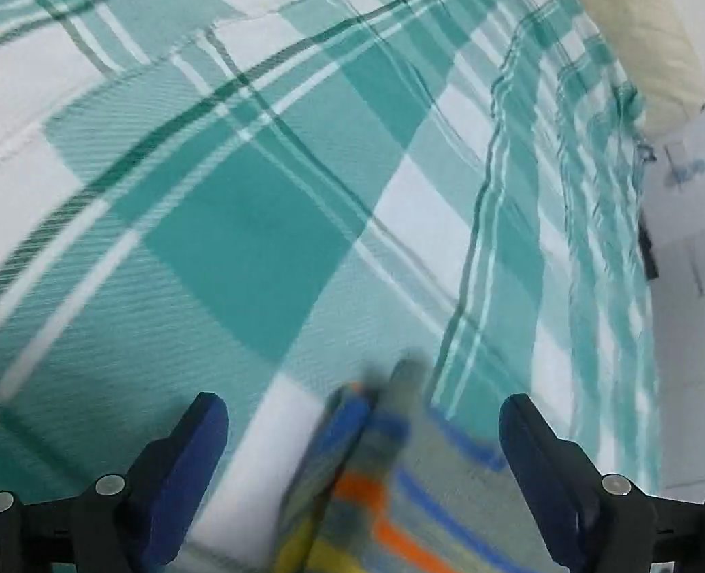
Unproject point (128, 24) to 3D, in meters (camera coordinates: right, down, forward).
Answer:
(-0.100, -0.116, 0.140)

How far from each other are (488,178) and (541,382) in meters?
0.175

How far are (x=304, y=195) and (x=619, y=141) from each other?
124.4cm

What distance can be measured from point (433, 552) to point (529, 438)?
11.3 cm

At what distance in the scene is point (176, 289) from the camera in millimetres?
133

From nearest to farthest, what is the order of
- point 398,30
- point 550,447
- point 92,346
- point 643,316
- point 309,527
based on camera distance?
point 550,447, point 92,346, point 309,527, point 398,30, point 643,316

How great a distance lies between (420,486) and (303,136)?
0.173 metres

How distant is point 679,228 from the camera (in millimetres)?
1459

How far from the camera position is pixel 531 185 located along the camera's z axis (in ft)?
1.383

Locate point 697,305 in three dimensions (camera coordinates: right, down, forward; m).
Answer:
(1.407, 0.080, 1.276)

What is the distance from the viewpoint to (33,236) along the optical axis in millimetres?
101

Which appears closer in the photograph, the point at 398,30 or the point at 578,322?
the point at 398,30

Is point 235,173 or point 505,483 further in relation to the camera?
point 505,483

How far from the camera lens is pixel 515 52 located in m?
0.665

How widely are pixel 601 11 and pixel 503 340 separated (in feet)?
4.079

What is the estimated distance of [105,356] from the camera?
0.110 metres

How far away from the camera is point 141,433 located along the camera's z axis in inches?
4.32

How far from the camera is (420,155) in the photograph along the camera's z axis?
269mm

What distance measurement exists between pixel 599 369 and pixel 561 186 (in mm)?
262

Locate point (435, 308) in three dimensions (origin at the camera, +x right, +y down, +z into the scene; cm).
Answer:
(4.5, 1.2, 22.3)

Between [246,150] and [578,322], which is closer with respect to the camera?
[246,150]

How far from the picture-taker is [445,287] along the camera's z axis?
0.774ft

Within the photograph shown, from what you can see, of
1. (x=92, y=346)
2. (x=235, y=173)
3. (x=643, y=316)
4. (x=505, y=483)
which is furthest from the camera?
(x=643, y=316)
